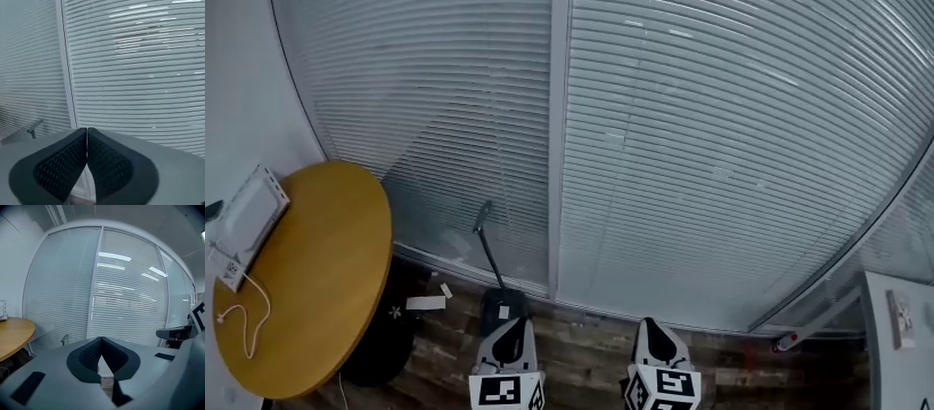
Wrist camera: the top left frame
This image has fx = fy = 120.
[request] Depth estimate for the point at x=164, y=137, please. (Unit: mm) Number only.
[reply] 500
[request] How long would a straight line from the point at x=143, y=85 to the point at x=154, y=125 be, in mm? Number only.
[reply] 170
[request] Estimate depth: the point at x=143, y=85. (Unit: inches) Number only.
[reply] 17.6
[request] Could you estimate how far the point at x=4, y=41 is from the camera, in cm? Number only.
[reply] 56.2
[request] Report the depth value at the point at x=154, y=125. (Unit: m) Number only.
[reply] 0.491
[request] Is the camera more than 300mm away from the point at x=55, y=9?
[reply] Yep.
